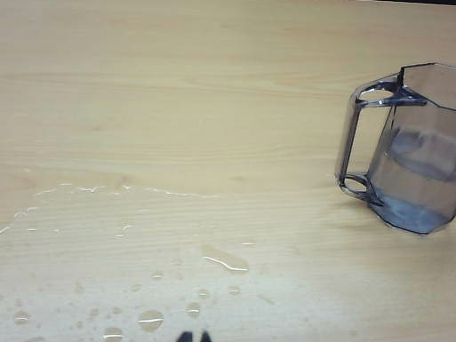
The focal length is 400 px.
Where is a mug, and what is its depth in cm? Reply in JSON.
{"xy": [428, 146], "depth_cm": 25.5}
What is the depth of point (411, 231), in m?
0.303
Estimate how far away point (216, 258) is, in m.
0.269
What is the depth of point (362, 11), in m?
0.799
